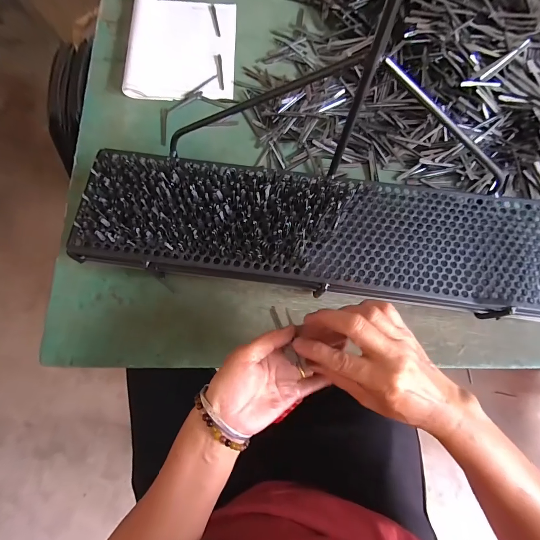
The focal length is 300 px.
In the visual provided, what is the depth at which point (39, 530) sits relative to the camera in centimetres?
91.9

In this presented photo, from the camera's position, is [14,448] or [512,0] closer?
[512,0]

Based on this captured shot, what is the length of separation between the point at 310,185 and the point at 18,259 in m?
1.14

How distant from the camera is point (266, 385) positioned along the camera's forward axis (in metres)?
0.30

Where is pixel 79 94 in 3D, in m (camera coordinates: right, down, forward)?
(-0.304, -0.281, 0.481)

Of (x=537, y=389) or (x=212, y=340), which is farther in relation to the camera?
(x=537, y=389)

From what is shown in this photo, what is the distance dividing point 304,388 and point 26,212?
1.27 meters

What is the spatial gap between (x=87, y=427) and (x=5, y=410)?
0.25m

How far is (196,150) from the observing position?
450mm

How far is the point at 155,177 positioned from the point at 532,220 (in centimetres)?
47.0

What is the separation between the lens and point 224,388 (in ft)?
0.89

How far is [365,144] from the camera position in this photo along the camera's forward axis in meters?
0.46

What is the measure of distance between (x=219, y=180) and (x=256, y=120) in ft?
0.58

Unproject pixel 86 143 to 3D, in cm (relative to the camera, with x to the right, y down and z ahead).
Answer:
(-28.0, -19.3, 45.8)

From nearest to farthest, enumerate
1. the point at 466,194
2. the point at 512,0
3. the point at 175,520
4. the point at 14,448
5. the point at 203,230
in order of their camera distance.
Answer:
the point at 175,520
the point at 203,230
the point at 466,194
the point at 512,0
the point at 14,448

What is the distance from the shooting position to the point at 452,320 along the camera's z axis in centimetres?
41.1

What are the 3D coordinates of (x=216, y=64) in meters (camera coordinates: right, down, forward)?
(-0.089, -0.344, 0.503)

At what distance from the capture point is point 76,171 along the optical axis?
447 mm

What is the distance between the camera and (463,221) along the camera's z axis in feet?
1.25

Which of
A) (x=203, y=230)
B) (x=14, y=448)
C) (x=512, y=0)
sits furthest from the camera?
(x=14, y=448)

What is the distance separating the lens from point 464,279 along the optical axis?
0.36m

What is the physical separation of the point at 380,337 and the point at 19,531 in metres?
1.30
